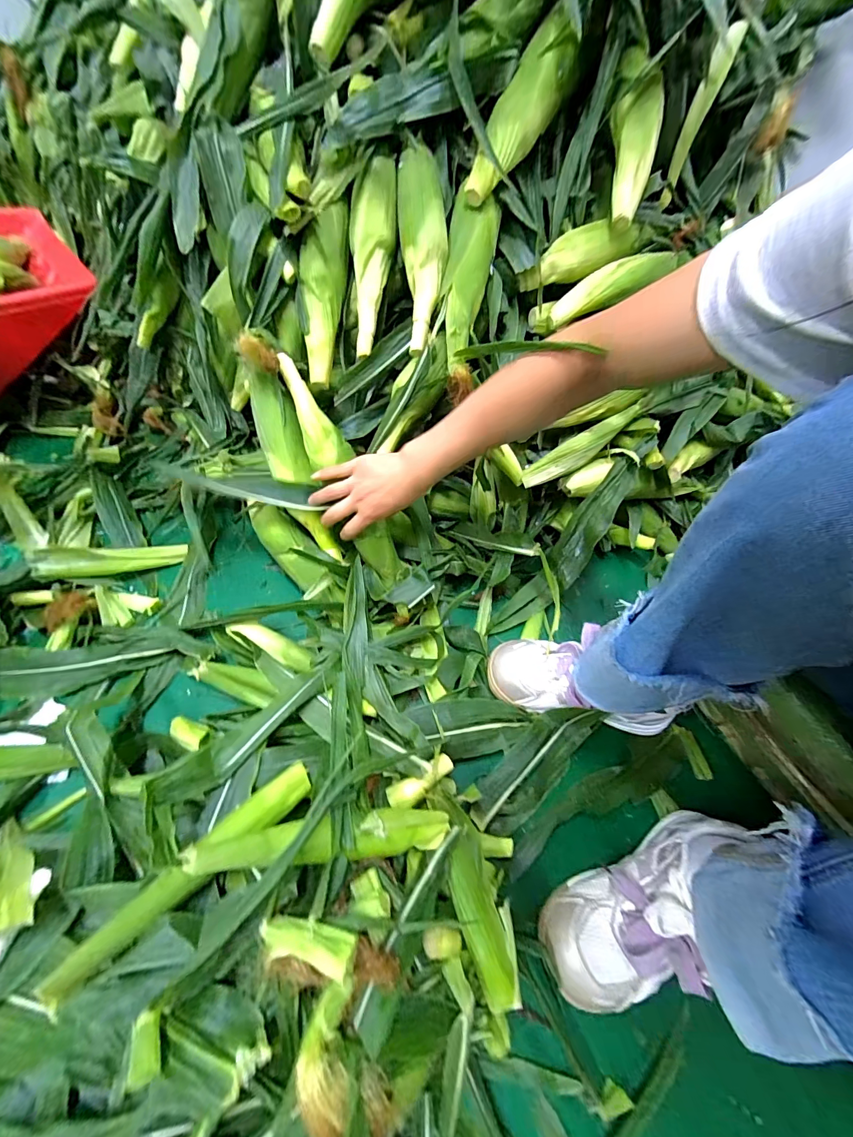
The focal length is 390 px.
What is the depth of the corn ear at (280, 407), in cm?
50.8
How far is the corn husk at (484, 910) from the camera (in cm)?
34.1
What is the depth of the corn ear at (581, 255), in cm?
51.4
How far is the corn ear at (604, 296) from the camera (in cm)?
52.6
